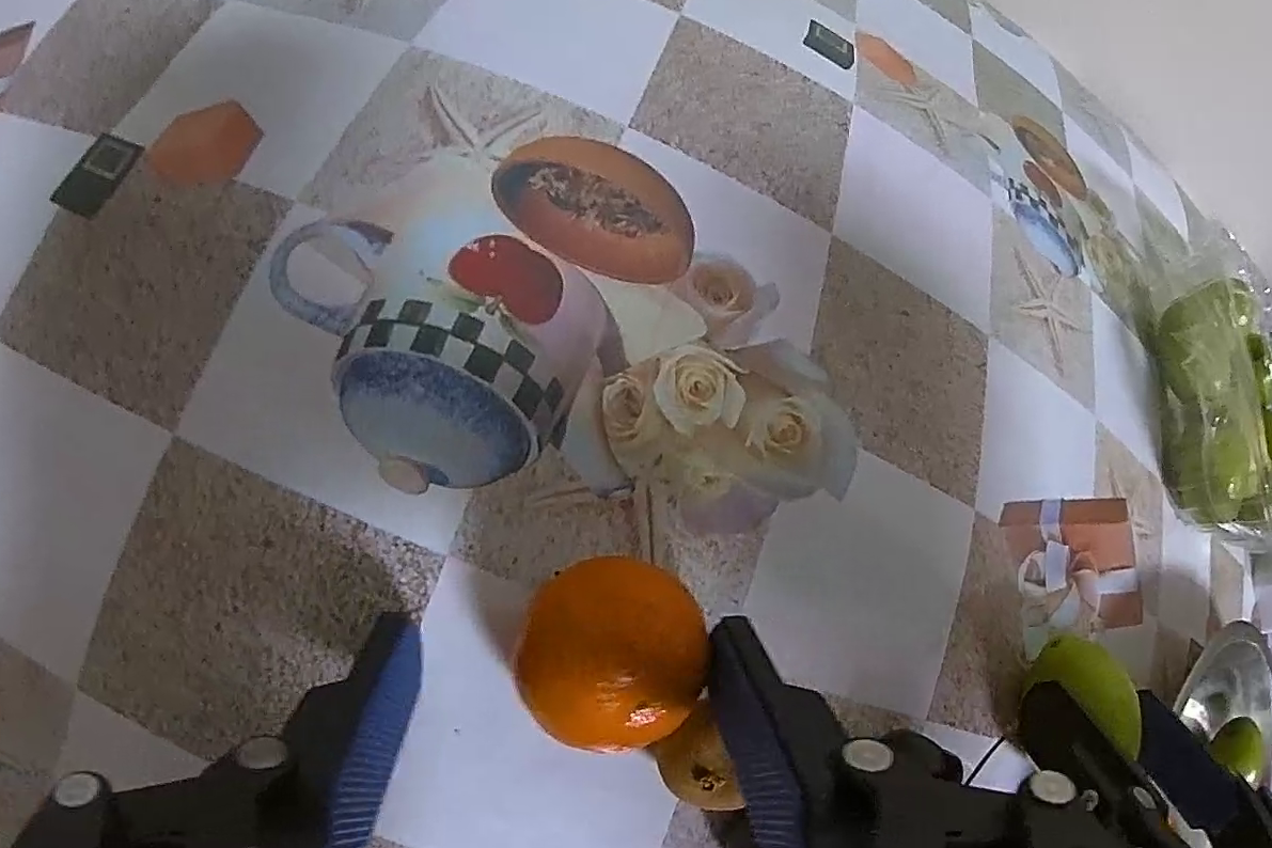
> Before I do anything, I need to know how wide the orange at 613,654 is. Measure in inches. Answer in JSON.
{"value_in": 1.3}
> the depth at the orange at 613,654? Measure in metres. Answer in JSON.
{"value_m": 0.106}
